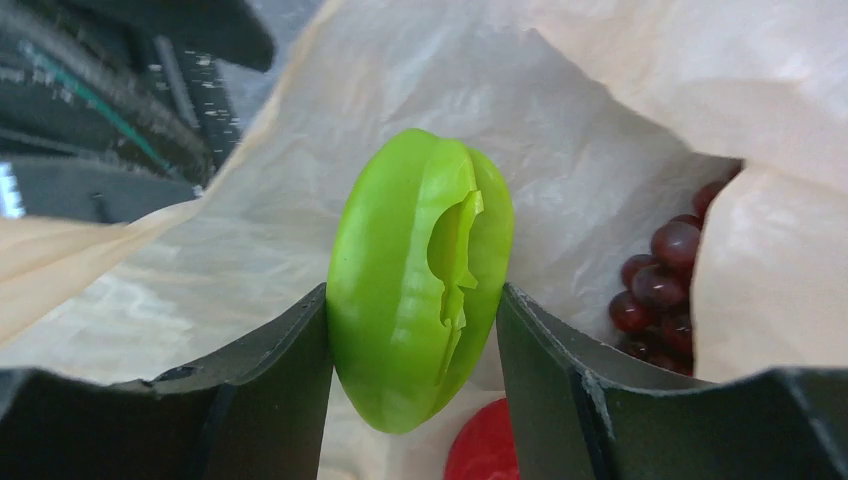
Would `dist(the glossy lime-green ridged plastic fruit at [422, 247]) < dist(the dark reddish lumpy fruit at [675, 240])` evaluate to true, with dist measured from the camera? yes
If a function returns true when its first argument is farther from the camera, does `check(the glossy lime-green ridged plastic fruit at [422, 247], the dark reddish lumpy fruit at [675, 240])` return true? no
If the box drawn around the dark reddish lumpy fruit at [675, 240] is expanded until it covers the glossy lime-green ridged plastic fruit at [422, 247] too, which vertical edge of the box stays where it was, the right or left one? right
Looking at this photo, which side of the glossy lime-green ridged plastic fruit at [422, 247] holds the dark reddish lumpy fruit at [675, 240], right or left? right
